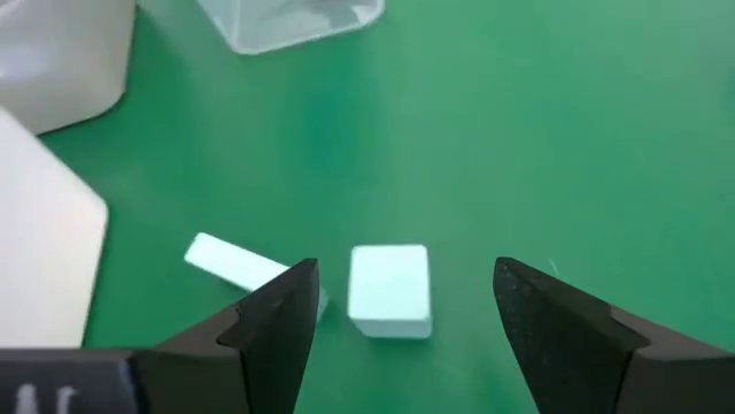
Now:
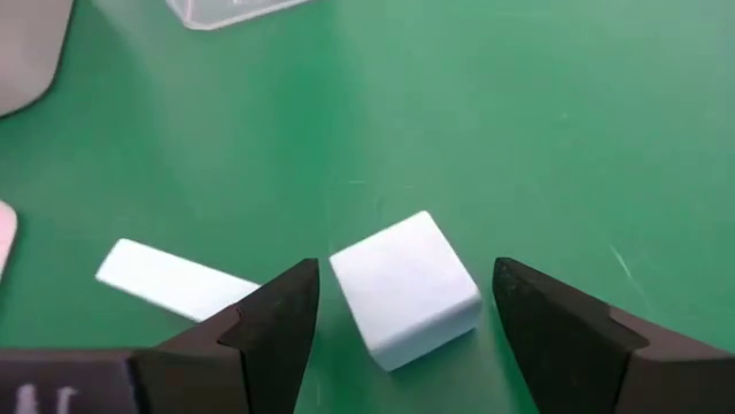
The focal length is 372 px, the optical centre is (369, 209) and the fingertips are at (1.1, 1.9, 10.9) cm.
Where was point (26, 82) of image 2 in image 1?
[106, 92]
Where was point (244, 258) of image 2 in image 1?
[283, 247]
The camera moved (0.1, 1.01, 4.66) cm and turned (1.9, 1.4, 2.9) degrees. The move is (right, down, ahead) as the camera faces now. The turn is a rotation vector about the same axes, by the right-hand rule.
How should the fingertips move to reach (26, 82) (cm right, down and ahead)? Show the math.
In image 1: (106, 92)
Lens distortion: small
Without the rotation = (106, 92) rotated by (-1.9, -1.4, -2.9) degrees = (89, 117)
Parallax in x = 89 − 26 = 63 px
Pixels from centre = 89 − 369 = -280 px
Depth = (focal length × move right − pixels from centre × move ahead) / parallax = (372 × 0.1 − (-280) × 4.66) / 63 = (37.2 − (-1304.8)) / 63 = 1342 / 63 = 21.3 cm
Right of the camera ≈ -19.9 cm
Down from the camera ≈ -7.4 cm
Offset = (right, down, depth) − fingertips = (-19.9, -7.4, 21.3) − (1.1, 1.9, 10.9) = (-21.0, -9.3, 10.4) cm
Is that point where the fingertips would close? no
